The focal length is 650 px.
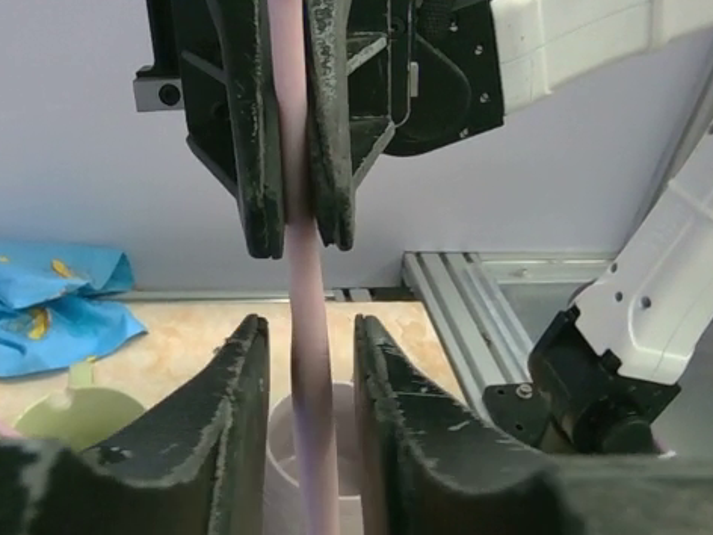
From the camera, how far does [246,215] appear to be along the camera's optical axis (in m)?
0.110

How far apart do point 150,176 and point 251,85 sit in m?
0.568

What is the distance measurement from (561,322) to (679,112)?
15.87 inches

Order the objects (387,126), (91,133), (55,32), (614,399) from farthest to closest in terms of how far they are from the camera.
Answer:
(91,133), (55,32), (614,399), (387,126)

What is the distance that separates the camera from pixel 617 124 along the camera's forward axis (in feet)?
2.404

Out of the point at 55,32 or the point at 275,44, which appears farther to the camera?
the point at 55,32

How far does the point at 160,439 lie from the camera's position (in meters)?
0.080

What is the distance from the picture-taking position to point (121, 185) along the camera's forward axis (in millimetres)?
644

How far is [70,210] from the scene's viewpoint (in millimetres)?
646

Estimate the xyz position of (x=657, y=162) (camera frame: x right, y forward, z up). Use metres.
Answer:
(0.349, 0.778, 0.123)

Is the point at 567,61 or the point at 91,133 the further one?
the point at 91,133

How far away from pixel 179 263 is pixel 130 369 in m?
0.178

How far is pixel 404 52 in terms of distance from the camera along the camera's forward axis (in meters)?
0.175

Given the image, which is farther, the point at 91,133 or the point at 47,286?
the point at 91,133

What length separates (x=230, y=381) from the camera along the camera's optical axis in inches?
4.00

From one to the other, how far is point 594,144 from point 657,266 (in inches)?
14.68

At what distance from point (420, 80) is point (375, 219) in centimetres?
48.5

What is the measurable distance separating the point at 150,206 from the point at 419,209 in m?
0.294

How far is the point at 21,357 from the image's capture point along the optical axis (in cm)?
53.2

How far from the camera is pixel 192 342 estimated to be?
59.9cm

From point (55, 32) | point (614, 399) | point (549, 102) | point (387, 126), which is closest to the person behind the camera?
point (387, 126)

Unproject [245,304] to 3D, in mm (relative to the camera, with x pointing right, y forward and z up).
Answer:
(-114, 660, -37)

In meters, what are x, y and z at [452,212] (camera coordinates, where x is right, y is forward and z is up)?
(0.108, 0.754, 0.063)
